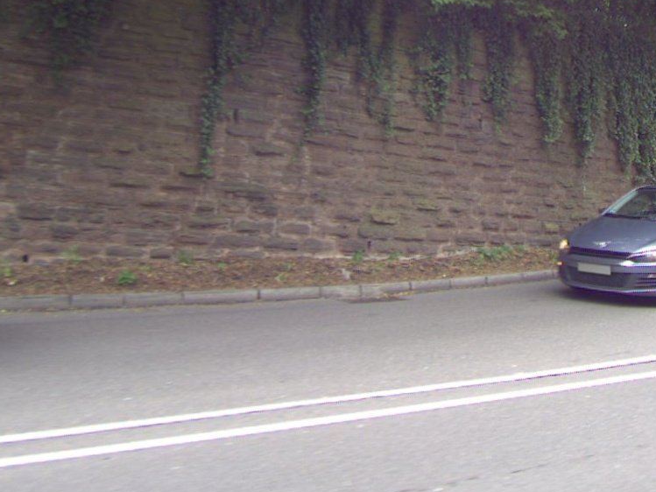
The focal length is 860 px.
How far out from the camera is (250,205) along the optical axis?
10.7 m

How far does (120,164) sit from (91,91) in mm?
842

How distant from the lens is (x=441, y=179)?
39.7 feet

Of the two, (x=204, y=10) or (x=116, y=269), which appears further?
(x=204, y=10)

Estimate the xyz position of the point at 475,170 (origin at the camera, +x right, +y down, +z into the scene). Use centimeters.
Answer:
(217, -106, 1251)

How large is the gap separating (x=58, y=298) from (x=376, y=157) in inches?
174

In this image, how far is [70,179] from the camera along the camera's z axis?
9.90 meters

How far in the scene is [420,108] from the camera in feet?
39.1

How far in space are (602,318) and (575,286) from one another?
231 cm

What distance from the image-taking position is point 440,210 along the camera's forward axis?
1211cm

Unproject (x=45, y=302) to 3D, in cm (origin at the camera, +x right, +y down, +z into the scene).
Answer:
(-281, 52, 911)

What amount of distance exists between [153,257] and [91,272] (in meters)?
0.74

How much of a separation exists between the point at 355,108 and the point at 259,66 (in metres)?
1.42

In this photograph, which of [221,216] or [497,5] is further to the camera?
[497,5]

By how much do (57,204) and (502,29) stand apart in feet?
22.3

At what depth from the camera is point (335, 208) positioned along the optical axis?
1121 cm

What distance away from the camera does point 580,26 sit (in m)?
13.8

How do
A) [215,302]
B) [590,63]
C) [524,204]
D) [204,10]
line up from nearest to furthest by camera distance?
[215,302] < [204,10] < [524,204] < [590,63]

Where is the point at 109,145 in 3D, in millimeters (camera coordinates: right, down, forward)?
(-2454, -1105, 10034)

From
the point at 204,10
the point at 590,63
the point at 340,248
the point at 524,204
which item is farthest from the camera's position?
the point at 590,63

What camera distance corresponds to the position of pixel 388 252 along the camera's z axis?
456 inches

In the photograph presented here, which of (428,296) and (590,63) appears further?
(590,63)

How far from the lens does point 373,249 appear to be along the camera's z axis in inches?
454
